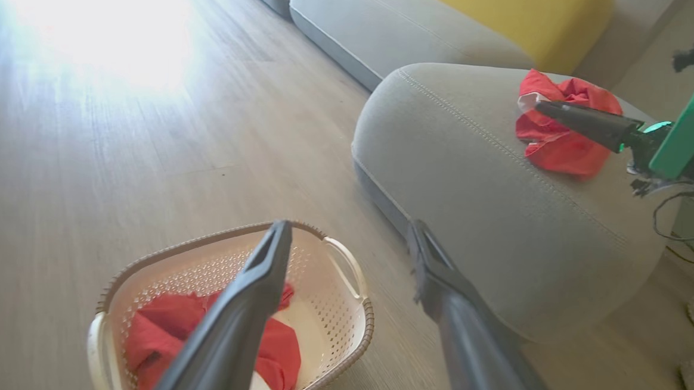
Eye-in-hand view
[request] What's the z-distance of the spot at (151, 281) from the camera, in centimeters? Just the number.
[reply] 37.9
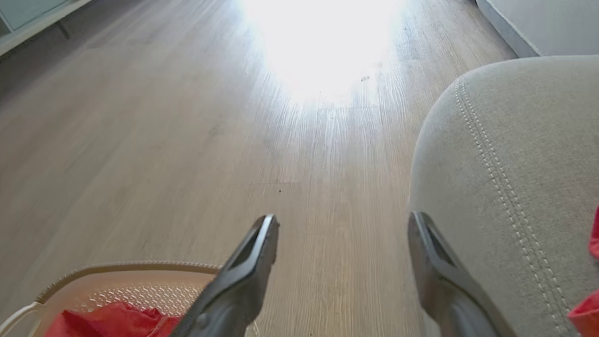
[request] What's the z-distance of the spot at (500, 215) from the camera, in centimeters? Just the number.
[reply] 22.9
